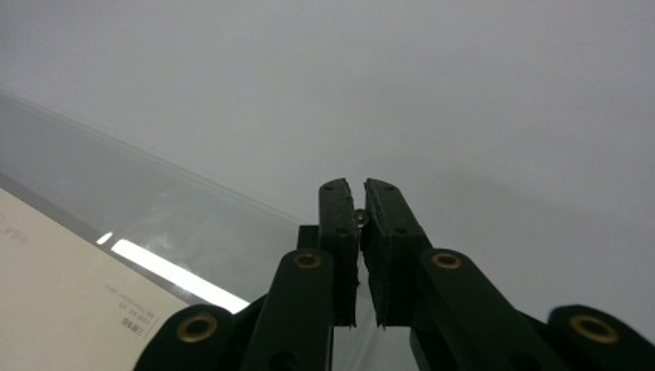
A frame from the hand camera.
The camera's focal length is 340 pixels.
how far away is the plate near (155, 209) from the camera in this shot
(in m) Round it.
about 0.17 meters
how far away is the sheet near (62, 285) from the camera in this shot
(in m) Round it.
about 0.16 meters
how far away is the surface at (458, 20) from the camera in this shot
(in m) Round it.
about 0.20 meters
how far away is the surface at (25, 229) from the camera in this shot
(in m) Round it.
about 0.17 meters
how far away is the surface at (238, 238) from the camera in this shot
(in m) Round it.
about 0.16 meters
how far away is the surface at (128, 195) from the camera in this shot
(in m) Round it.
about 0.18 meters
